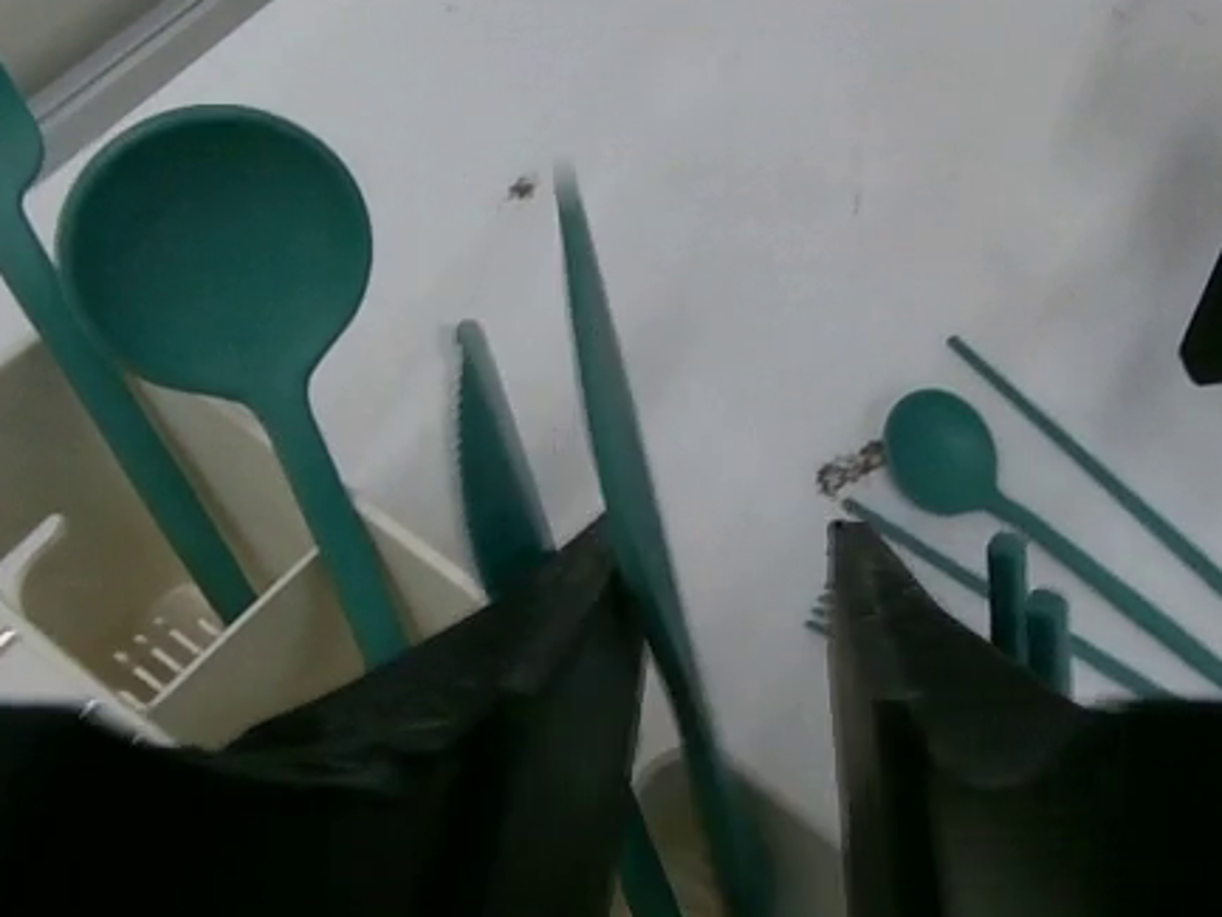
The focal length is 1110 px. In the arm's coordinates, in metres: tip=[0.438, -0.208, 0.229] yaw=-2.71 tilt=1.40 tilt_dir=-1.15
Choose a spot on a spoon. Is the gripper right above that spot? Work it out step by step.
Spoon: pixel (218, 227)
Where the gripper would land: (714, 821)
Gap right in the image ≈ -0.074 m
Gap up in the image ≈ 0.040 m
Image right, in the arm's axes = (cos(yaw), sin(yaw)) = (cos(-2.71), sin(-2.71)) = (-0.908, -0.418)
Image up, in the arm's axes = (-sin(yaw), cos(yaw)) = (0.418, -0.908)
Move = gap right * image right + gap up * image up = -0.074 * (-0.908, -0.418) + 0.040 * (0.418, -0.908) = (0.084, -0.005) m
New position = tip + move = (0.438, -0.208) + (0.084, -0.005) = (0.522, -0.213) m
Length of the move = sqrt(0.084^2 + (-0.005)^2) = 0.084 m
Lined up (within 0.02 m)? 0.084 >= 0.02, so no
